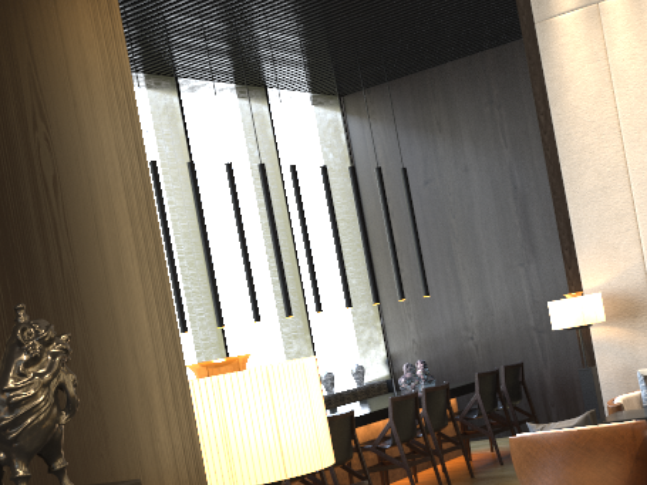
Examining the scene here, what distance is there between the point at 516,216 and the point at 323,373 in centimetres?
251

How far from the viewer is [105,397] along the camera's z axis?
1.93m

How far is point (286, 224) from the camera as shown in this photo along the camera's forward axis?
41.9ft

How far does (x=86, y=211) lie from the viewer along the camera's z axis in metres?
1.99

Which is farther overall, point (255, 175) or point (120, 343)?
point (255, 175)

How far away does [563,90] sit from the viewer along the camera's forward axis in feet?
32.2

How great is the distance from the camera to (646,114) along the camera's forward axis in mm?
9511

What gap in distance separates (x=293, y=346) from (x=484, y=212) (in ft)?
7.98

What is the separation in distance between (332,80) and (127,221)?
11.2m

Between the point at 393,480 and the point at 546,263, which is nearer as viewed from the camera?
the point at 393,480

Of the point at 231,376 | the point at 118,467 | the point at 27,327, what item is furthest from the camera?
the point at 231,376

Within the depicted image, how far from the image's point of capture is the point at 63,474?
4.91 ft

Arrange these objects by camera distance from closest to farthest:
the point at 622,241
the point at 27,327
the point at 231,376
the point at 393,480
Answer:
the point at 27,327
the point at 231,376
the point at 622,241
the point at 393,480

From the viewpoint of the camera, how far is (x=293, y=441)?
228 centimetres

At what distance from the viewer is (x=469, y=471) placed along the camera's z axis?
10489 millimetres

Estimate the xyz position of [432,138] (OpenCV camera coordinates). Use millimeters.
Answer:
(1126, -1067, 13662)

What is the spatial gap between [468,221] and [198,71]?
349 centimetres

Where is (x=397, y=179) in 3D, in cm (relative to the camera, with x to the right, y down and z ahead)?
(78, -65, 1388)

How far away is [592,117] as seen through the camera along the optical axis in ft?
31.9

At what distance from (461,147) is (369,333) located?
224cm

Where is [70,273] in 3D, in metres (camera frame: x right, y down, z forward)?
(-0.39, 0.05, 1.93)

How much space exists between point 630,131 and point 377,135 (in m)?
4.72

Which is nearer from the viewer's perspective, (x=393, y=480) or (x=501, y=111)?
(x=393, y=480)
